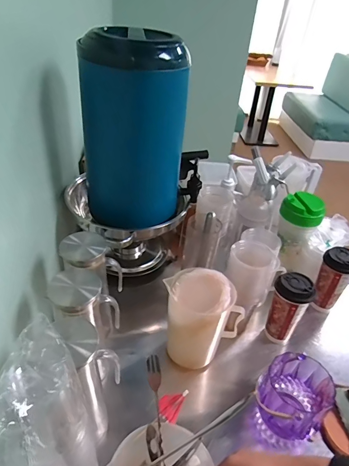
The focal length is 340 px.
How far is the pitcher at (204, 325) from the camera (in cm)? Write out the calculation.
Edge pixels: (197, 267), (197, 369)
Real span ≈ 22.2 cm
Span in pixels = 369 - 267 = 102 px
Depth = focal length × real span / span in pixels = 340 × 22.2 / 102 = 74.0 cm
